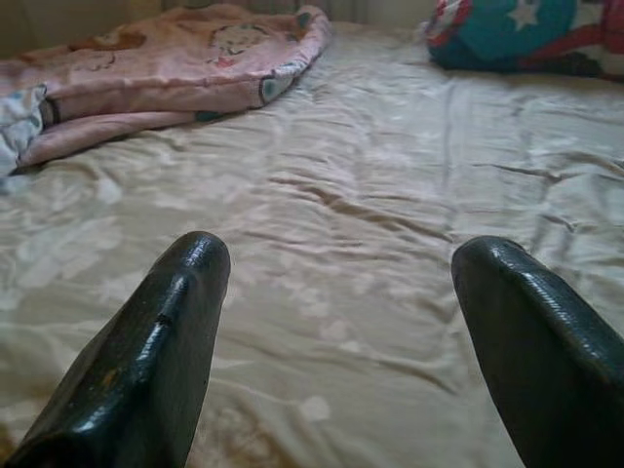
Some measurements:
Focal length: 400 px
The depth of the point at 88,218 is 18.0 inches.
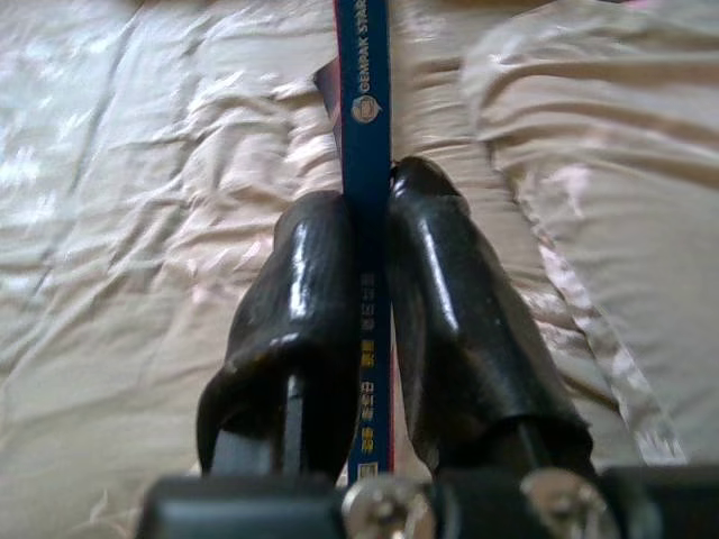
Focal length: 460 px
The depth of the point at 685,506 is 1.9 inches.
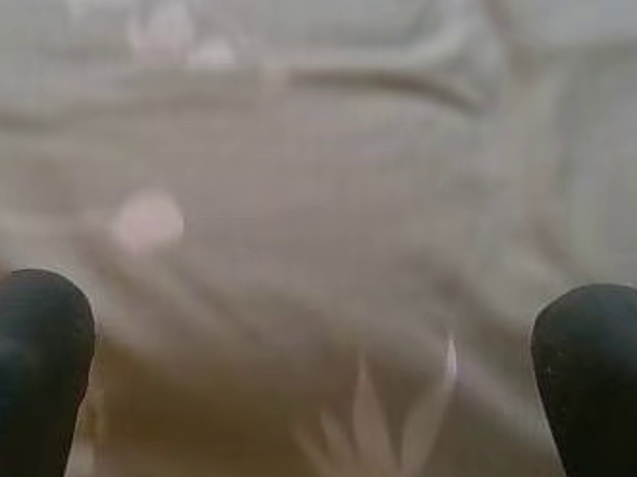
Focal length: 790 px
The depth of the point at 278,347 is 8.5 inches.
